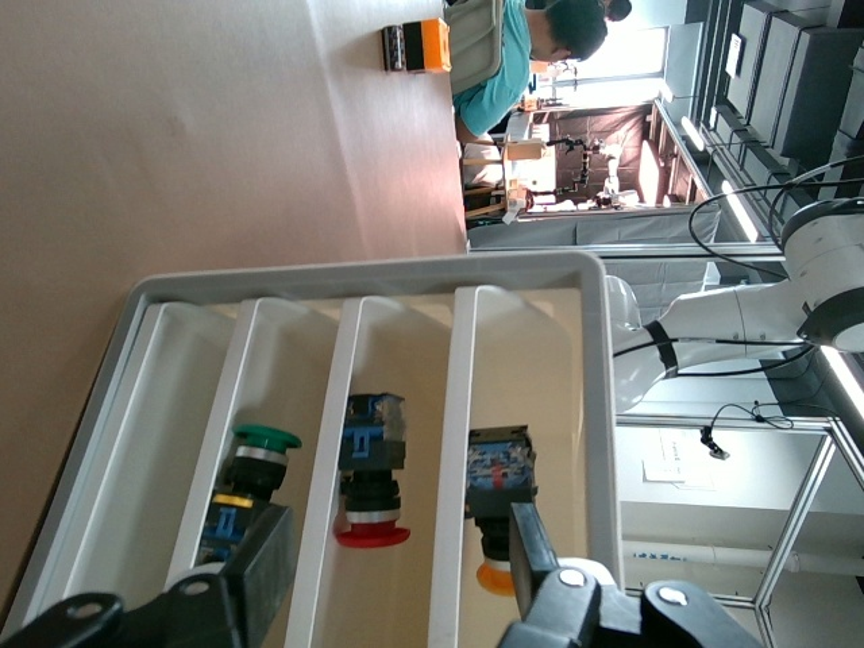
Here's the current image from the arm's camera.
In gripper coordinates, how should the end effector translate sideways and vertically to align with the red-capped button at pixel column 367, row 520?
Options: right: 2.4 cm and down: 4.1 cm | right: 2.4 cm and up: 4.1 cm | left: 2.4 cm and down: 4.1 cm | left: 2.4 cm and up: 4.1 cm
left: 2.4 cm and down: 4.1 cm
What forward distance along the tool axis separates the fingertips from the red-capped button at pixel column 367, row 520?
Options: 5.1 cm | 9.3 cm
9.3 cm
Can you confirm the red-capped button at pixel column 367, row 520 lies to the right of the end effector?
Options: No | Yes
No
